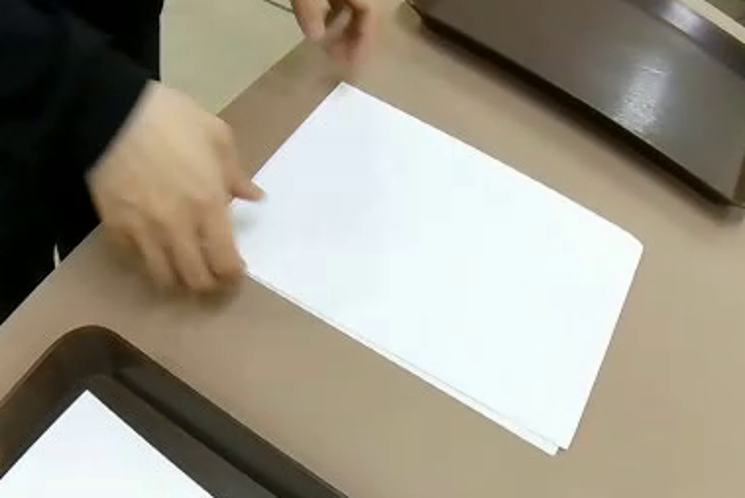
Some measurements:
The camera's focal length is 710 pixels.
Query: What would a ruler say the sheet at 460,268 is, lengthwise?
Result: 29.9 cm, roughly.
